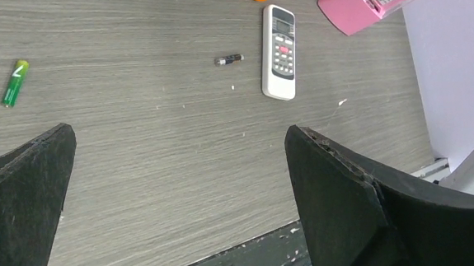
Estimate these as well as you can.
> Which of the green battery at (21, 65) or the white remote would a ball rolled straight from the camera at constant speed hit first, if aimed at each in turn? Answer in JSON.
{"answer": "the green battery"}
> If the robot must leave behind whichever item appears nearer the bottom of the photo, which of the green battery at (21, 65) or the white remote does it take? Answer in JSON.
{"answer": "the white remote"}
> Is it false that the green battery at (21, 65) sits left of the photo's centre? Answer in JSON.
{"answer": "no"}
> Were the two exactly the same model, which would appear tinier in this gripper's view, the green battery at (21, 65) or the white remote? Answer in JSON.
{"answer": "the white remote"}
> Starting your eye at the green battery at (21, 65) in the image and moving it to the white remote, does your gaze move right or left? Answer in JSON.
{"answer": "right"}
